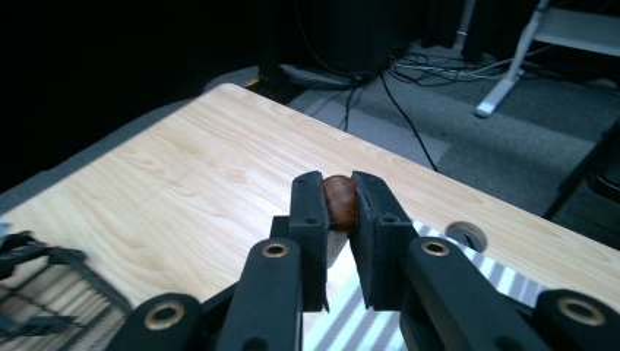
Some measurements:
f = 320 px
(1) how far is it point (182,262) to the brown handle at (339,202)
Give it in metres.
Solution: roughly 0.360 metres
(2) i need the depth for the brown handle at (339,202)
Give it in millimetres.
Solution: roughly 96 millimetres
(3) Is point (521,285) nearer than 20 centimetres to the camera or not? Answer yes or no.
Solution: no
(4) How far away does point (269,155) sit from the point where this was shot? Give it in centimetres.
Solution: roughly 52.0 centimetres
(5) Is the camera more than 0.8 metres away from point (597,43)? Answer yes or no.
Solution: yes
